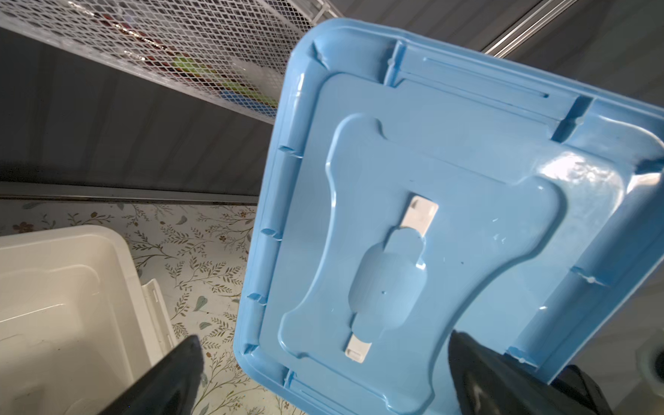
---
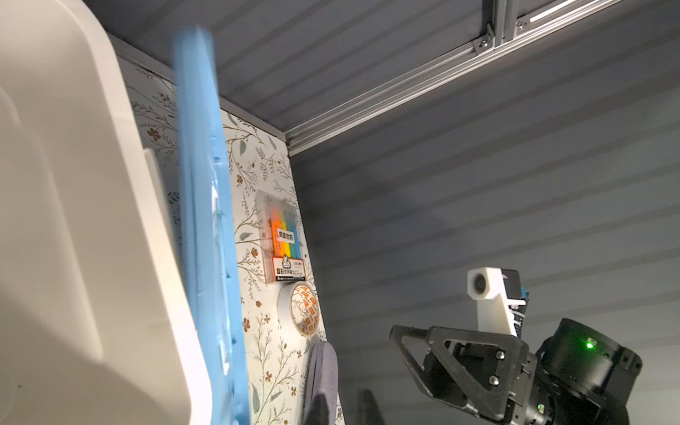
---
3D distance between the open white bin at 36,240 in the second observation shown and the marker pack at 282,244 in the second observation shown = 36.9 centimeters
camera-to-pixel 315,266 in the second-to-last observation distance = 21.4 centimeters
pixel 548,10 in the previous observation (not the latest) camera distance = 50.8 centimeters
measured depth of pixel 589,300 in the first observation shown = 16.3 centimeters
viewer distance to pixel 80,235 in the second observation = 17.4 centimeters
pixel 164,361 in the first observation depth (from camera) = 7.7 centimeters
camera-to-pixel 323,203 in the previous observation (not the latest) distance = 19.4 centimeters
